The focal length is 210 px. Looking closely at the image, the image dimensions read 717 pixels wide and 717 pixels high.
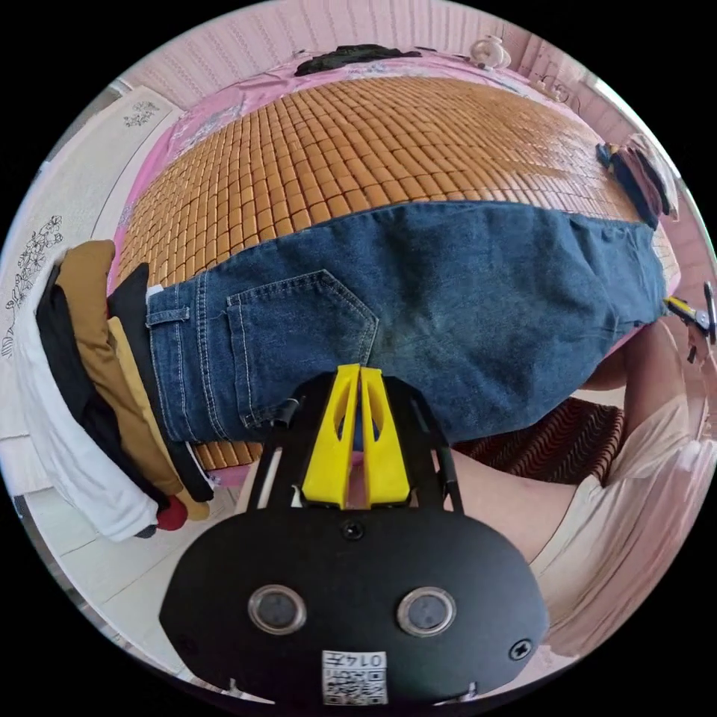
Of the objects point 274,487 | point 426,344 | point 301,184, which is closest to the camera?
point 274,487

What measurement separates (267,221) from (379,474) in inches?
12.36

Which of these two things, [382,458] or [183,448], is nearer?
[382,458]

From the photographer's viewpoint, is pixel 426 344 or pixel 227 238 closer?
pixel 426 344

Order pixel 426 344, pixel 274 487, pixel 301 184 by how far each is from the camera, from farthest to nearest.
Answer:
pixel 301 184
pixel 426 344
pixel 274 487

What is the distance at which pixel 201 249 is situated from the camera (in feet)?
0.79

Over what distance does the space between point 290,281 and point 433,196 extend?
0.21 metres

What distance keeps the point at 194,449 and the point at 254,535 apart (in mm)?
294

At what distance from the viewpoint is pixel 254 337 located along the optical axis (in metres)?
0.19

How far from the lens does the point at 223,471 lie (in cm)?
23.9

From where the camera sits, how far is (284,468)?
0.216 ft

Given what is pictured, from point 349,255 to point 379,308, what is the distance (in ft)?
0.19

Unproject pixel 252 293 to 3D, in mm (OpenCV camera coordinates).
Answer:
(-111, -74, 192)

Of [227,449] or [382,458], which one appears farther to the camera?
[227,449]

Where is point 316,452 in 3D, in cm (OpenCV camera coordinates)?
(-1.6, 3.2, 7.3)

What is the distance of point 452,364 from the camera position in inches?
7.06

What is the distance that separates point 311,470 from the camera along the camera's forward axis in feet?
0.22

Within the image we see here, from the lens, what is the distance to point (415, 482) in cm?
6.3

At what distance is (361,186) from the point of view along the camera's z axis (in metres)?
0.22

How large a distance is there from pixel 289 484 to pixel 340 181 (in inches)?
13.03

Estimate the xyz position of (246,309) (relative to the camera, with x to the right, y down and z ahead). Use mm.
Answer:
(-116, -58, 192)

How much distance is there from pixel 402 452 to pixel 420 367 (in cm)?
11.9

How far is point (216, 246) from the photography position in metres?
0.24
